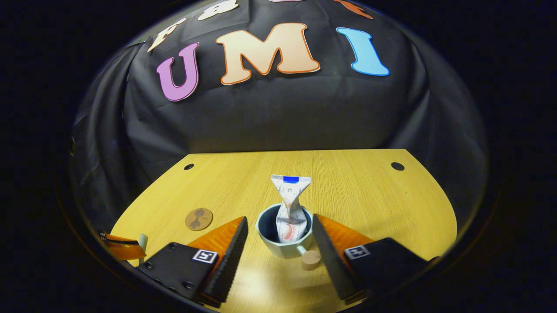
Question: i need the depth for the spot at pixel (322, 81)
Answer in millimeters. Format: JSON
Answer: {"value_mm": 379}

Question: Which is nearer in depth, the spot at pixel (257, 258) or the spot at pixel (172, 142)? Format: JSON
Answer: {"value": "spot at pixel (257, 258)"}

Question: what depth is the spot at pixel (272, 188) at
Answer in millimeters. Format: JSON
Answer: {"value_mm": 373}

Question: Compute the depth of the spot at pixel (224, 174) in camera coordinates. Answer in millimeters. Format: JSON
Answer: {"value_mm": 456}

